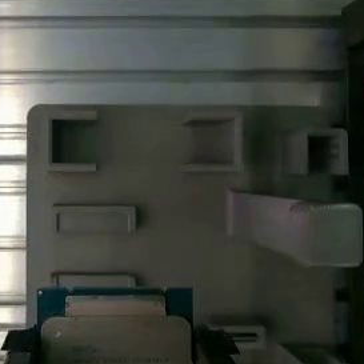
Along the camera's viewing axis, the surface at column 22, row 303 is 36.7 centimeters out.
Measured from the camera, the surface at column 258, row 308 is 39.4 centimeters away.
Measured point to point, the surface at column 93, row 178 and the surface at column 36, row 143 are 4.7 centimeters apart.
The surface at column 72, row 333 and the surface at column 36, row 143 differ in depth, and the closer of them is the surface at column 72, row 333.
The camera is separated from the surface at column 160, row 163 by 37.6 centimeters.
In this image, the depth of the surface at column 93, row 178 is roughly 36.7 centimeters.
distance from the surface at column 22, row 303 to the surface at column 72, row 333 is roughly 24.4 centimeters
